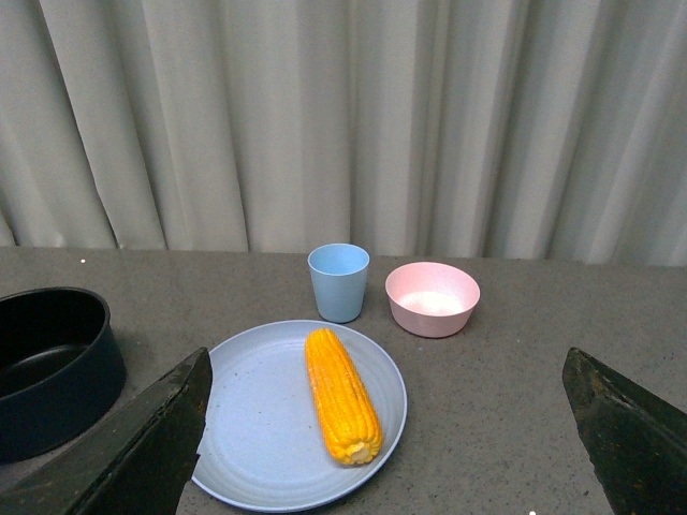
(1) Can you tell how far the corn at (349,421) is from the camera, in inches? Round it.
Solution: 14 inches.
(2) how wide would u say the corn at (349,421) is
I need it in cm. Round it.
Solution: 5 centimetres.
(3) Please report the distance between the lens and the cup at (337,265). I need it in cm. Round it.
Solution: 58 centimetres.
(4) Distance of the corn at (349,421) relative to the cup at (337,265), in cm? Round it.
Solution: 25 centimetres.
